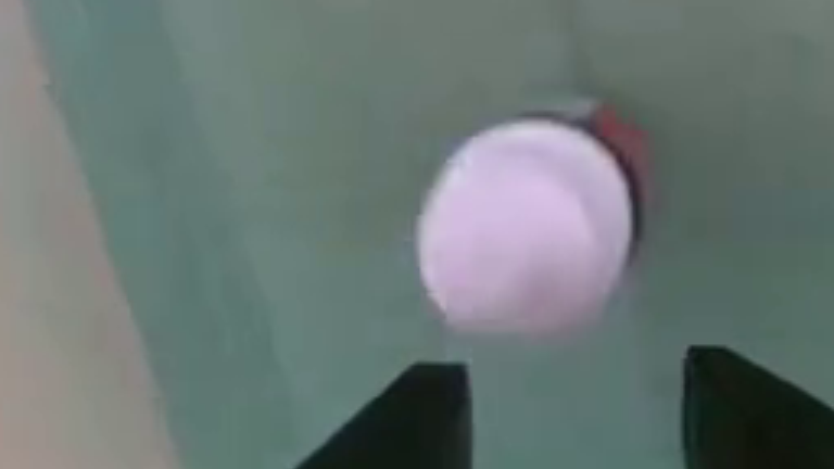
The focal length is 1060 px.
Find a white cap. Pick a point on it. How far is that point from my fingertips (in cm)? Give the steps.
Where the fingertips would meet: pixel (581, 387), depth ≈ 10.9 cm
White cap: pixel (526, 213), depth ≈ 8.1 cm
Forward = object depth − fingertip depth = 8.1 − 10.9 = -2.8 cm
Right of the fingertips ≈ -0.7 cm
Down from the fingertips ≈ -1.8 cm
Total distance = √(forward² + right² + down²) = √((-2.8)² + (-0.7)² + (-1.8)²) = 3.4 cm
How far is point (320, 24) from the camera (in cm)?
11.8
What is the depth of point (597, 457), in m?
0.129
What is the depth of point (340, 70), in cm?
12.0
